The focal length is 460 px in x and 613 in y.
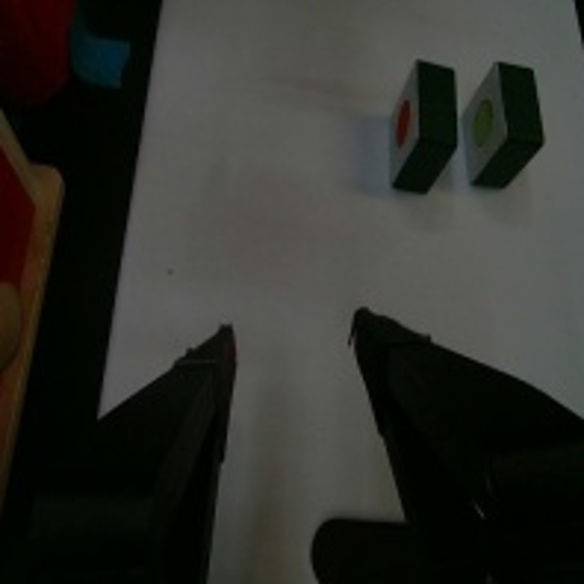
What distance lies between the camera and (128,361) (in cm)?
19.1

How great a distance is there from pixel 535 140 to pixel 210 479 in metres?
0.179

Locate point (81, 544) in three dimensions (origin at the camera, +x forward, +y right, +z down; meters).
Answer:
(0.069, -0.032, 0.029)

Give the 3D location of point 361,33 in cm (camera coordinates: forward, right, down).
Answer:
(24.8, 3.8, -10.7)

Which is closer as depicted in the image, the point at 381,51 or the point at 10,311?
the point at 10,311

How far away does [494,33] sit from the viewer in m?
0.261

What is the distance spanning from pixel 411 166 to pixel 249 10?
111 millimetres

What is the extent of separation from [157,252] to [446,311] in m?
0.135

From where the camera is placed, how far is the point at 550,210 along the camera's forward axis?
0.236 meters

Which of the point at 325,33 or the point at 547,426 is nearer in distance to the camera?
the point at 547,426

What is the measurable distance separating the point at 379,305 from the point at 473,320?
46 mm

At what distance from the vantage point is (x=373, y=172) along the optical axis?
0.748 feet

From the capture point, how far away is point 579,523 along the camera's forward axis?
0.239 ft

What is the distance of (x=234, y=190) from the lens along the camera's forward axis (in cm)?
21.6

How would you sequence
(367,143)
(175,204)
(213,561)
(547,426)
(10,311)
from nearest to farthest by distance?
1. (547,426)
2. (10,311)
3. (213,561)
4. (175,204)
5. (367,143)

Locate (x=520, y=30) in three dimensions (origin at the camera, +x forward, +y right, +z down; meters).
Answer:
(0.264, 0.135, -0.116)

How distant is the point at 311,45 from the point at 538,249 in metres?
0.142

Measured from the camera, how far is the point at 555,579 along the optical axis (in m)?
0.068

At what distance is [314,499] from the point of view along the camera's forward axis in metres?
0.188

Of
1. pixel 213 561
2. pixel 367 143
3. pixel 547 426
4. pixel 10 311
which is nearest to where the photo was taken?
pixel 547 426

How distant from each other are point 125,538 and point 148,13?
0.223 meters

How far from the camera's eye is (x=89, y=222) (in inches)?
8.03

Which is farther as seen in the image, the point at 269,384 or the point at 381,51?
the point at 381,51
